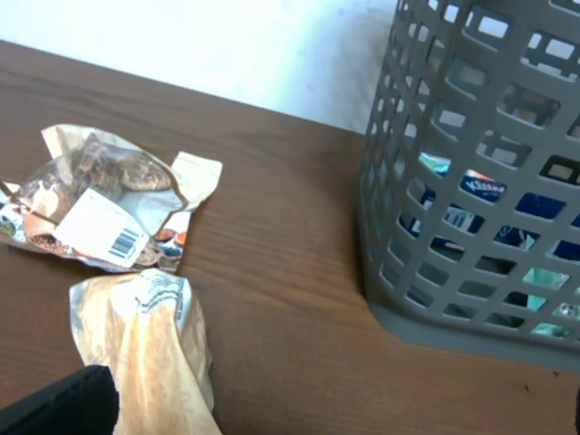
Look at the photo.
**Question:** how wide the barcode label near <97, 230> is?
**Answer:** Approx. 4.8 cm

